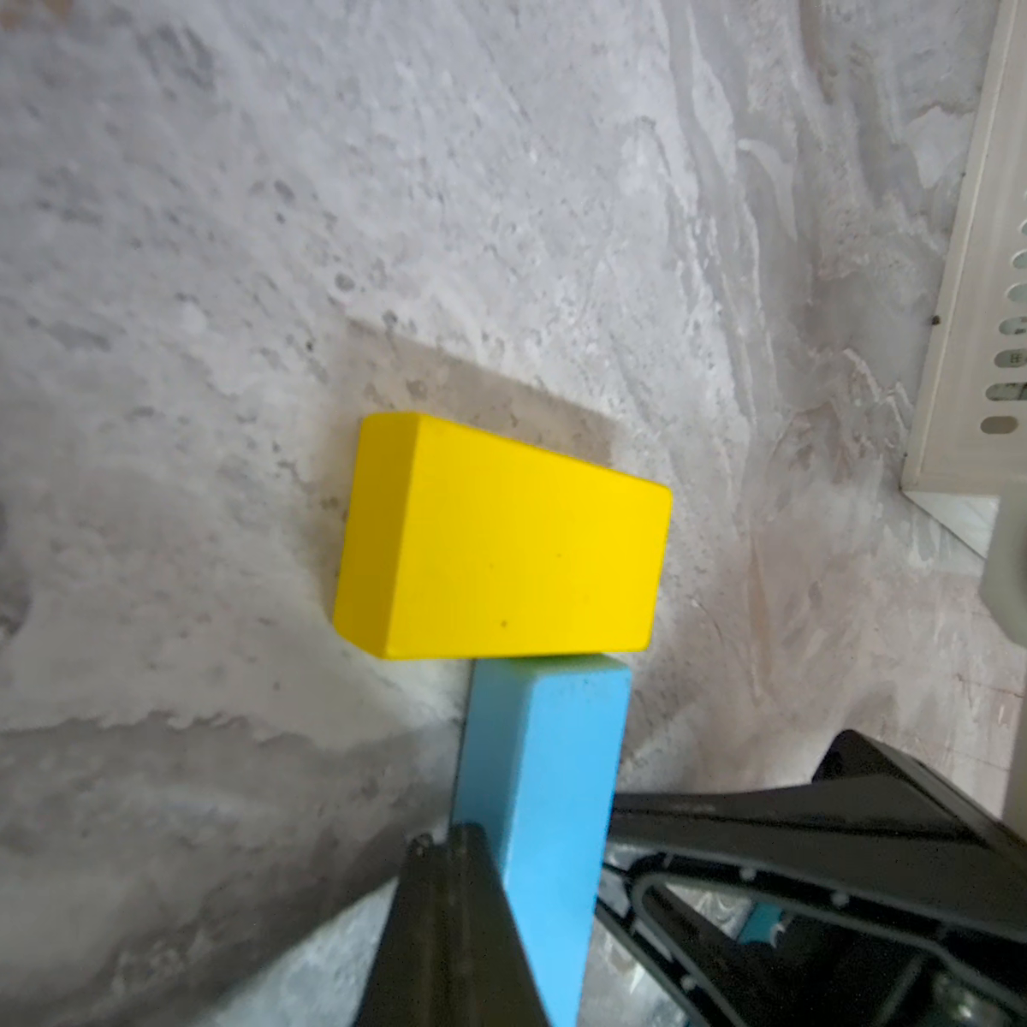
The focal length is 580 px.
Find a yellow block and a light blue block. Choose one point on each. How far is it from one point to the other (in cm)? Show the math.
Yellow block: at (504, 543), depth ≈ 8.3 cm
Light blue block: at (550, 703), depth ≈ 9.0 cm
Gap across the image ≈ 2.5 cm
Depth gap = 9.0 - 8.3 = 0.7 cm
Straight-line distance = √(gap across the image² + depth gap²) = √(2.5² + 0.7²) = 2.6 cm
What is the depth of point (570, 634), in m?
0.093
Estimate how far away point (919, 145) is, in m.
0.200
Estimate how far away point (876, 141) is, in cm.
17.7
